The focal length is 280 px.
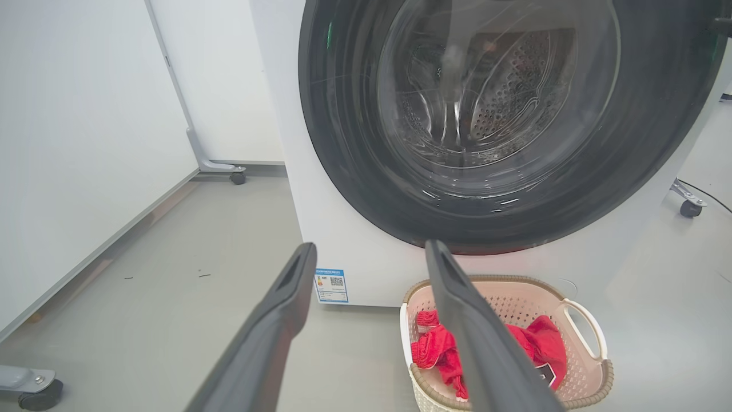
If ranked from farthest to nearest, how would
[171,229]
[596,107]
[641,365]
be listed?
[171,229]
[641,365]
[596,107]

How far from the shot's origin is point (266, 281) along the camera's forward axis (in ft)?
2.124

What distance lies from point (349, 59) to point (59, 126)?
1.865 ft

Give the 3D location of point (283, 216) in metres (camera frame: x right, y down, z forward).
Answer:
(-0.254, 0.048, 0.862)

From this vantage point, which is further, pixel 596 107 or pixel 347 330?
pixel 347 330

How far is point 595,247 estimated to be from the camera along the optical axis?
422 millimetres

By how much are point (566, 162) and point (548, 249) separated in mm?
148

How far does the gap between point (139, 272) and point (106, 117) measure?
14.78 inches

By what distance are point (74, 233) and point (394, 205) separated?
654 mm

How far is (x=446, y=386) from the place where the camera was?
404 millimetres

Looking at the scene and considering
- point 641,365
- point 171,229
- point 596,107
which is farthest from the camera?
point 171,229

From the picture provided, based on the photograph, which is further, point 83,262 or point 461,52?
point 83,262

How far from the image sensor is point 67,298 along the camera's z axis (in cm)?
61.9

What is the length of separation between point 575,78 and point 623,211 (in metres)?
0.202

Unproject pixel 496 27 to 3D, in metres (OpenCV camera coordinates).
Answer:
(0.152, -0.204, 0.322)

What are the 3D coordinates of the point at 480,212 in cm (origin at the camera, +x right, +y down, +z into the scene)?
(15.8, 1.6, 39.1)

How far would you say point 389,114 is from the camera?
1.231ft

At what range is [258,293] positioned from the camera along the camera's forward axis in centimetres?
62.0

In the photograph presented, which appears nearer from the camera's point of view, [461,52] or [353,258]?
[461,52]

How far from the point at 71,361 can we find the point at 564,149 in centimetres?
90.9

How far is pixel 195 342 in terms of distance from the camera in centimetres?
52.8

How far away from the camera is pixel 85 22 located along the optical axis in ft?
1.604

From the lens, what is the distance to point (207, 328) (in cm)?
55.4
